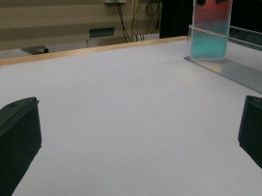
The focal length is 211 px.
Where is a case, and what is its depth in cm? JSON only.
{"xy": [212, 23], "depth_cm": 42.9}
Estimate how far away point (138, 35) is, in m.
1.746
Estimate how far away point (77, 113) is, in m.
0.272
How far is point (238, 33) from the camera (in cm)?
43.6
